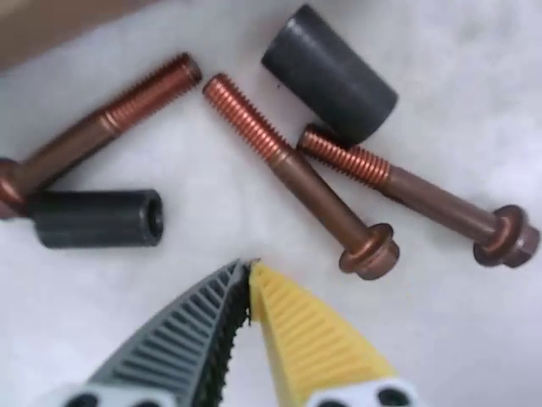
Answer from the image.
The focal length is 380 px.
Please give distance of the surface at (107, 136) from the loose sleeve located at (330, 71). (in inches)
2.7
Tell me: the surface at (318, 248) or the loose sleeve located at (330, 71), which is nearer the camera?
loose sleeve located at (330, 71)
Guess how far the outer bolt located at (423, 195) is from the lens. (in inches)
4.7
